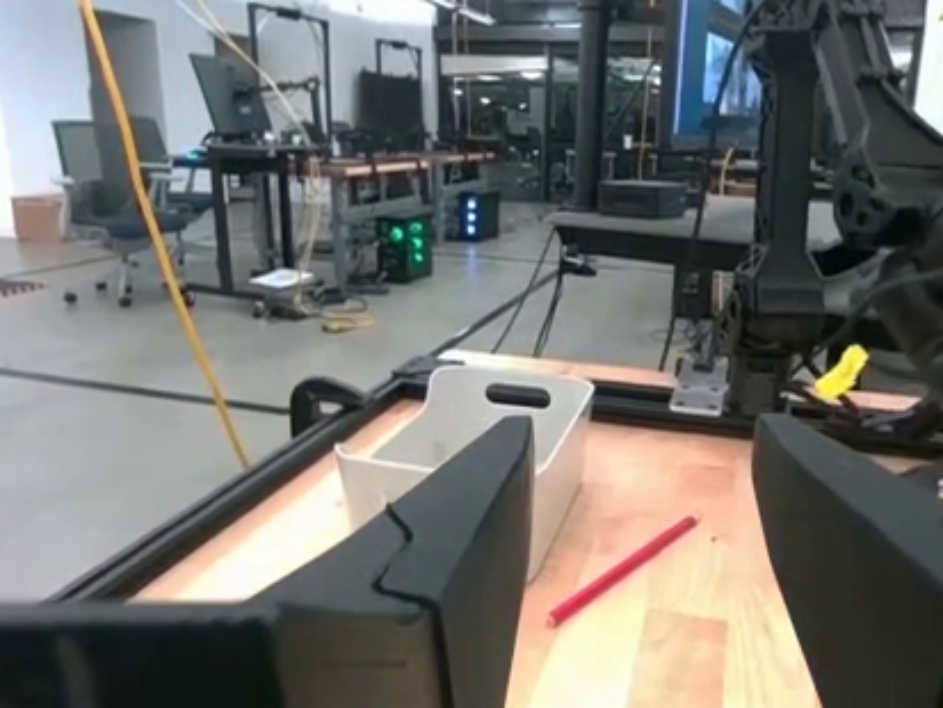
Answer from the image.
how much further does the gripper need to advance to be level with the red pencil at (606,581) -> 11.5 inches.
What is the vertical displacement of the red pencil at (606,581) from the gripper axis in the tool frame? -> Down 10.3 inches.
